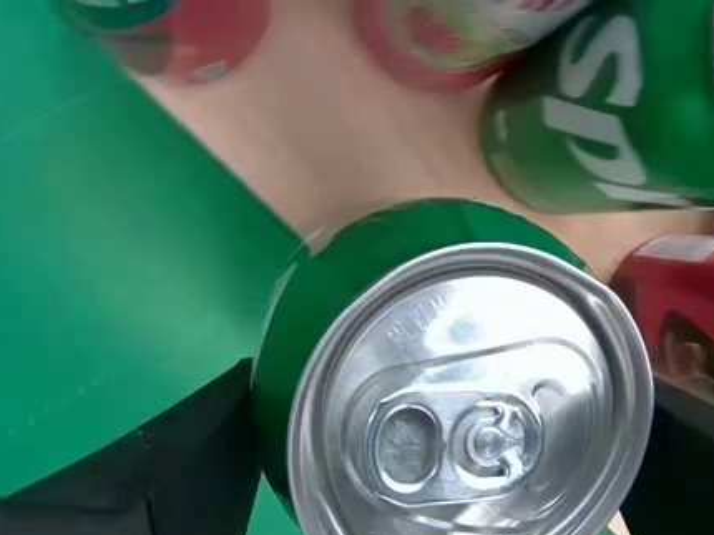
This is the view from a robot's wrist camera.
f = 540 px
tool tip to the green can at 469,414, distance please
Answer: It's 0.036 meters.
